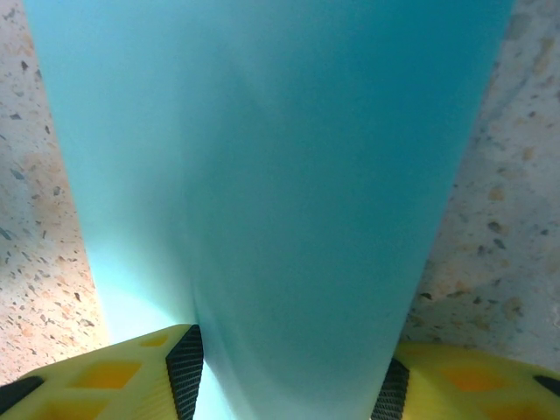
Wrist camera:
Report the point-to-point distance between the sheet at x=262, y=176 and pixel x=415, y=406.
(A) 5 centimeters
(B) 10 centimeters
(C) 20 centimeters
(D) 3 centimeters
(A) 5 centimeters
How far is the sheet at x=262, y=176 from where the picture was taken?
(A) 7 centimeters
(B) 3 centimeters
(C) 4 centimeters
(A) 7 centimeters
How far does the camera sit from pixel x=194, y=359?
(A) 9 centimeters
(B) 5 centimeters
(A) 9 centimeters
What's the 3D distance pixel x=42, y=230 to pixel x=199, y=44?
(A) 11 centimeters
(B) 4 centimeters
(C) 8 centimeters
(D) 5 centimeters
(C) 8 centimeters
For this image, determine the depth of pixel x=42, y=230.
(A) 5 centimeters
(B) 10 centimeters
(B) 10 centimeters
